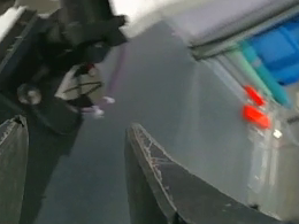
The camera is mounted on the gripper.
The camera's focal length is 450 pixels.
The depth of the spot at pixel 273,133 is 100 centimeters.
The depth of the spot at pixel 75,82 is 64 centimeters.
The depth of the spot at pixel 196,160 is 80 centimeters.
The depth of the spot at pixel 203,64 is 91 centimeters.
